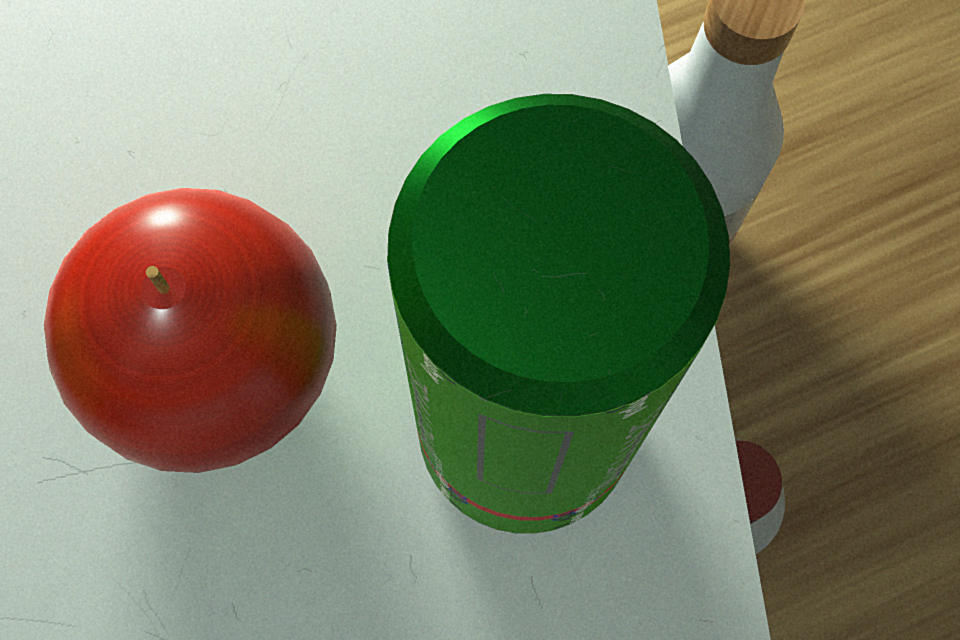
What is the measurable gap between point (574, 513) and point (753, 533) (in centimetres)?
21.6

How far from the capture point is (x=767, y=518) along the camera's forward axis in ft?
1.596

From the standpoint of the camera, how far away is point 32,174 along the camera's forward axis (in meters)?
0.340

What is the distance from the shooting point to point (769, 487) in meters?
0.467

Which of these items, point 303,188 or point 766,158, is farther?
point 766,158

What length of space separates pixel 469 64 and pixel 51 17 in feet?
0.386

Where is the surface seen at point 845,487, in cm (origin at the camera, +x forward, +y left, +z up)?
(59.6, -17.2, -7.9)

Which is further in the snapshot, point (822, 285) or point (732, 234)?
point (822, 285)

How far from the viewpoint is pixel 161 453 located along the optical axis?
0.909 ft

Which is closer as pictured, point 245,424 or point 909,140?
point 245,424

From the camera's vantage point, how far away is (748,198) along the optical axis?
0.507 m

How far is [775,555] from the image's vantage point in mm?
587

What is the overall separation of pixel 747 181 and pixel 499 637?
0.245m

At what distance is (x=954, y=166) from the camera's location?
2.120ft

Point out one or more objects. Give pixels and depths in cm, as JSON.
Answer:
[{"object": "can", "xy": [550, 300], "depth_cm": 18.9}]

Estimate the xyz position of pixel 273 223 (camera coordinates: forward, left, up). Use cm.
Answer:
(28.7, 4.7, 2.2)

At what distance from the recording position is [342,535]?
31.2 cm

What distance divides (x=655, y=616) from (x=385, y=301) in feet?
0.342
